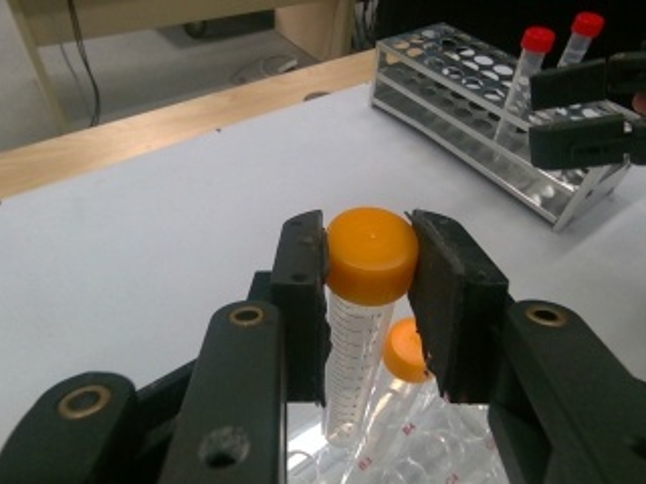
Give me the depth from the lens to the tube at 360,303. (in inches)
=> Roughly 4.0 inches from the viewpoint.
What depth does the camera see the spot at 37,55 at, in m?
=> Depth: 1.318 meters.
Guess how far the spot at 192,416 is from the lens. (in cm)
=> Depth: 5.2 centimeters.
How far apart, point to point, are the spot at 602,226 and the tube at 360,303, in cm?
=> Close to 36.7 centimeters.
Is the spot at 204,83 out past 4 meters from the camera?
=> no
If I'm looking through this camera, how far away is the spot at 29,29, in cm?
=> Estimated at 124.6 centimeters.
